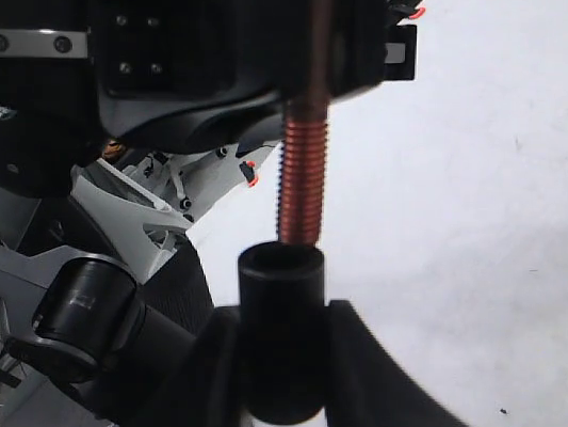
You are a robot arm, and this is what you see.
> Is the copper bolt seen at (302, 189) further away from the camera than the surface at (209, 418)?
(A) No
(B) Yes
B
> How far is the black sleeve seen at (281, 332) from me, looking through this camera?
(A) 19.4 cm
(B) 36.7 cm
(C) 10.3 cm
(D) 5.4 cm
C
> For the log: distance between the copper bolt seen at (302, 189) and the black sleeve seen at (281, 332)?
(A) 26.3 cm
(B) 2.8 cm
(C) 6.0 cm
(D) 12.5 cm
B
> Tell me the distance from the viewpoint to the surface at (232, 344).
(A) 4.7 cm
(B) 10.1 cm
B
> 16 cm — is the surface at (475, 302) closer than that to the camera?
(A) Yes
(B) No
B
